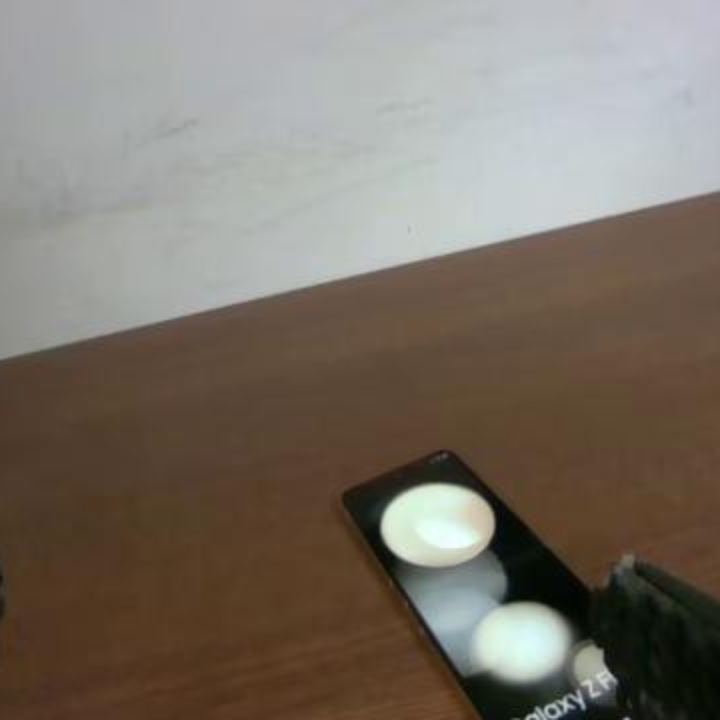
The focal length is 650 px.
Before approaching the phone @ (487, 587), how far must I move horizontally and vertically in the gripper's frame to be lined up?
7.9 centimeters to the right, 14.7 centimeters down

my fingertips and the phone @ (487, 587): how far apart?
about 22.2 centimeters

